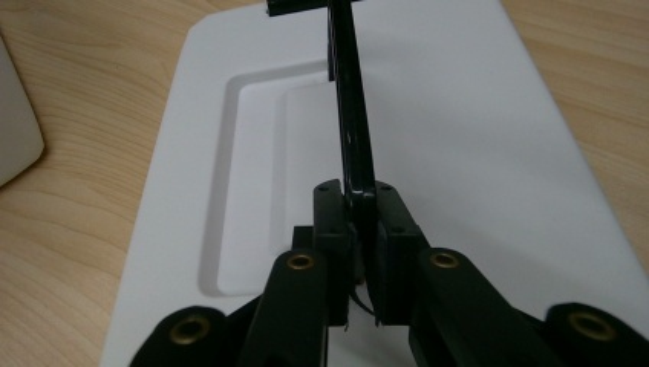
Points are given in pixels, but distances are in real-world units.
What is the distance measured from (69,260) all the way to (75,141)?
0.08m

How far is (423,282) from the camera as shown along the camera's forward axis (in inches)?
2.67

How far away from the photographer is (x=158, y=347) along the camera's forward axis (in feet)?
0.17

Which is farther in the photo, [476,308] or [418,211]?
[418,211]

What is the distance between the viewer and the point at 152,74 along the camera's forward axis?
0.23 meters

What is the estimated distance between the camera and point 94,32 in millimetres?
254

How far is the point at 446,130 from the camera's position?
16.4cm

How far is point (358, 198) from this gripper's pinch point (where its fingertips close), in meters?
0.03

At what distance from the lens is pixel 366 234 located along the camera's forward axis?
8.5 cm

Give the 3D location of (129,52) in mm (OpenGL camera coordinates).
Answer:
(-141, 95, -240)

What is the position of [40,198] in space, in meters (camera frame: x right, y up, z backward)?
(-0.176, -0.009, -0.205)

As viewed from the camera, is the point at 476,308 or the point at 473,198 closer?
the point at 476,308

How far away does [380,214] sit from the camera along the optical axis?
82mm

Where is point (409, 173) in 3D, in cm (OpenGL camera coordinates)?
(4.0, 0.4, -15.6)

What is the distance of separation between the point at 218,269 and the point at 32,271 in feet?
0.40

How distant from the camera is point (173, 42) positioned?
0.778ft

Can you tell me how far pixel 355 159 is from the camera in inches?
3.34

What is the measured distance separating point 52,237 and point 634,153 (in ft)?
1.03

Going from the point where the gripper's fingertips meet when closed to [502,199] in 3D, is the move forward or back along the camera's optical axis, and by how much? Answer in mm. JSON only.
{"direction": "forward", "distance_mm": 20}

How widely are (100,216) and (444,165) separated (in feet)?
0.63

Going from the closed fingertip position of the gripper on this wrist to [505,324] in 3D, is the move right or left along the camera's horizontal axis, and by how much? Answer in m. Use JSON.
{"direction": "right", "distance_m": 0.021}

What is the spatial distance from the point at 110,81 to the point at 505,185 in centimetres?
25.4

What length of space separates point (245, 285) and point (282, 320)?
96 millimetres

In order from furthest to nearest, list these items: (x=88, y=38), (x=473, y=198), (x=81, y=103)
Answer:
1. (x=88, y=38)
2. (x=81, y=103)
3. (x=473, y=198)

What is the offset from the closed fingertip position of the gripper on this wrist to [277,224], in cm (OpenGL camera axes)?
(-3.1, -1.3, -5.0)

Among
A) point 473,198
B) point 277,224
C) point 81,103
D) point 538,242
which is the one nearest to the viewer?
point 538,242
